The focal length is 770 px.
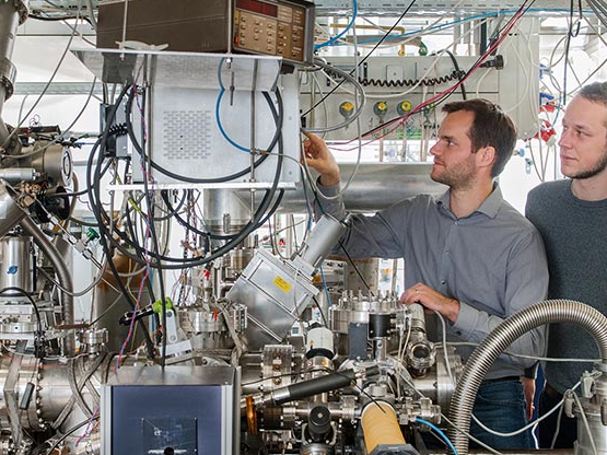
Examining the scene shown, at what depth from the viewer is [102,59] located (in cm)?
155

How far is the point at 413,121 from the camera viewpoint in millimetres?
3390

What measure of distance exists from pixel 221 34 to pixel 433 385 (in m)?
0.97

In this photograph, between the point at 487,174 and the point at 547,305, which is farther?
the point at 487,174

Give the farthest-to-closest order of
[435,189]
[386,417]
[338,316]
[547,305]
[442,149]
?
1. [435,189]
2. [442,149]
3. [338,316]
4. [547,305]
5. [386,417]

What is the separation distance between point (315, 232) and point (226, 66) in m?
0.90

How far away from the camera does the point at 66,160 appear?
2.22m

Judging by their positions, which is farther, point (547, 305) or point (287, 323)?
point (287, 323)

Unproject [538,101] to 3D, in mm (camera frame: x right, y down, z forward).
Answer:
(972, -521, 3337)

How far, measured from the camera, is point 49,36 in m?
3.01

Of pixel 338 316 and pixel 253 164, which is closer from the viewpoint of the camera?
pixel 253 164

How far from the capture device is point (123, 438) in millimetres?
1348

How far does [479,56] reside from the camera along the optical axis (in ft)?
10.3

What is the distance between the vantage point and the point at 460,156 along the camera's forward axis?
8.12ft

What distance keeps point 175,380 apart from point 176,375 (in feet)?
0.14

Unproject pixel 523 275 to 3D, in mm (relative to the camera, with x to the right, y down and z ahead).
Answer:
(643, 143, 2316)

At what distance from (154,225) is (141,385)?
2.03 feet

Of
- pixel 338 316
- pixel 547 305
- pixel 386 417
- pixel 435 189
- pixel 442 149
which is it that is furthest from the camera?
pixel 435 189

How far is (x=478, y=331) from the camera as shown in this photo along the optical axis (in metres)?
2.25

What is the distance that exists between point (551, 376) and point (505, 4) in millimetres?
1184

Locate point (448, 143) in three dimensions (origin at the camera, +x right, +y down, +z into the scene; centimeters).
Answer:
(46, -26, 251)

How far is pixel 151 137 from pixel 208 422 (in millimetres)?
704

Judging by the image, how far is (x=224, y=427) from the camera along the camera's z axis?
1.36 m
